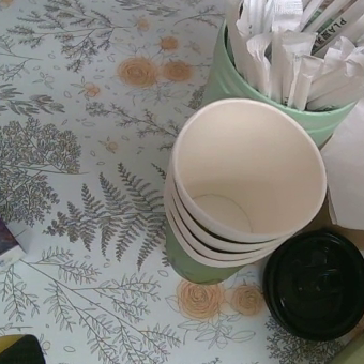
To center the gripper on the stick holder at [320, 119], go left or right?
Right.
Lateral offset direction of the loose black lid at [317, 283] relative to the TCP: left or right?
Right.
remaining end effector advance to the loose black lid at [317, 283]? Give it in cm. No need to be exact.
About 22 cm.
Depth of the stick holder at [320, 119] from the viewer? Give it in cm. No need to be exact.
About 27 cm.
